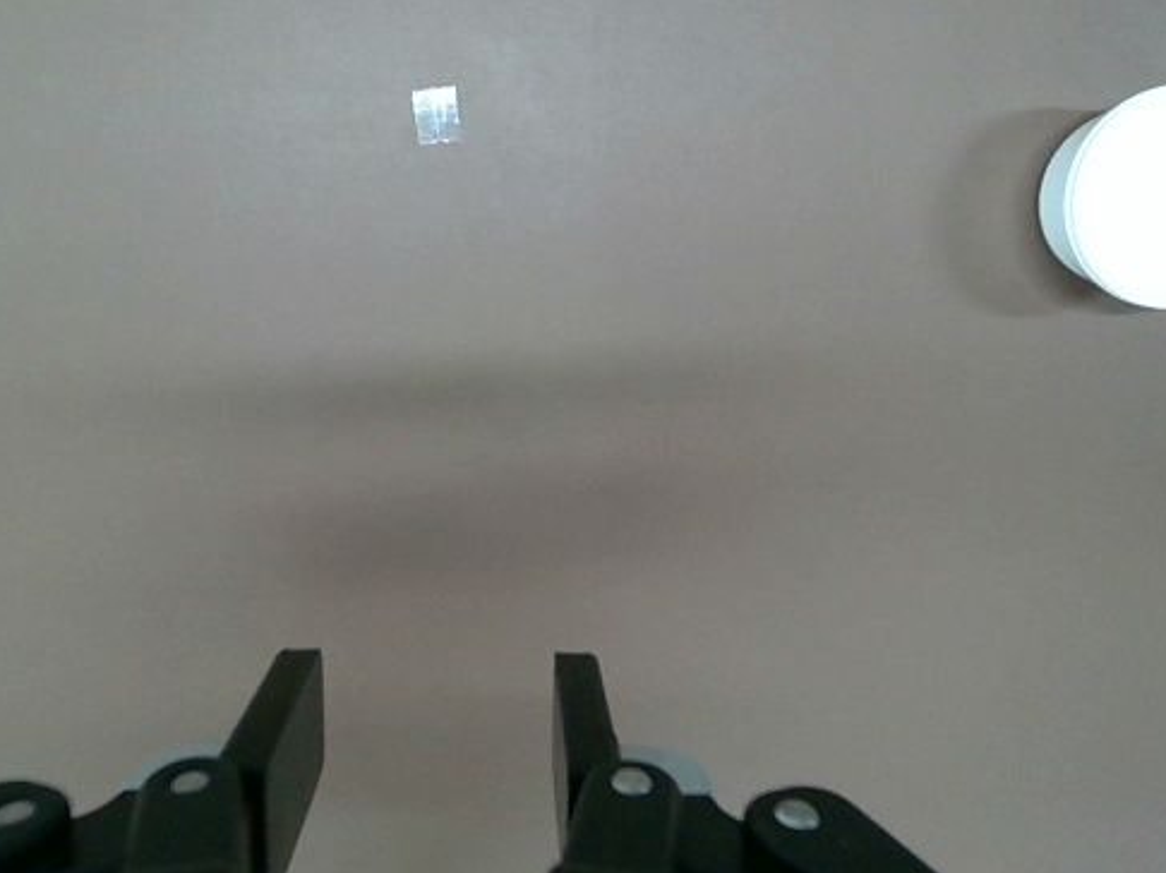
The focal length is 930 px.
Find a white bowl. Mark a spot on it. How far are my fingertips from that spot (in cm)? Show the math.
Where the fingertips would meet: pixel (436, 702), depth ≈ 16.4 cm
White bowl: pixel (1155, 197), depth ≈ 51.0 cm
Ahead = object depth - fingertip depth = 51.0 - 16.4 = 34.6 cm
Right of the fingertips ≈ 37.6 cm
Down from the fingertips ≈ -14.7 cm
Distance = sqrt(ahead^2 + right^2 + down^2) = sqrt(34.6^2 + 37.6^2 + (-14.7)^2) = 53.2 cm
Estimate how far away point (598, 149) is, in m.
0.525
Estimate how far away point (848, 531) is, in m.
0.562
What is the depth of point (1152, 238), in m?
0.508
